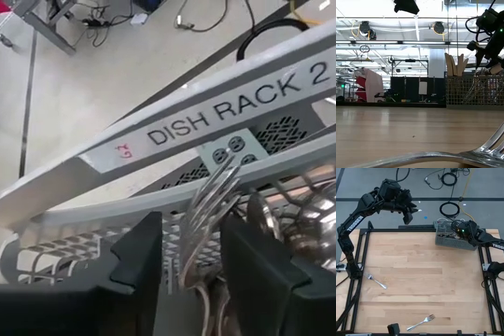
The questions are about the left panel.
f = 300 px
Please report the left/right offset of the fork seen at (x=204, y=215) from the gripper. Report lengths in cm.
Answer: 0.6 cm right
Along the gripper's pointing direction, how far is the fingertip plane from the fork seen at (x=204, y=215) (cm)?
Answer: about 1.6 cm
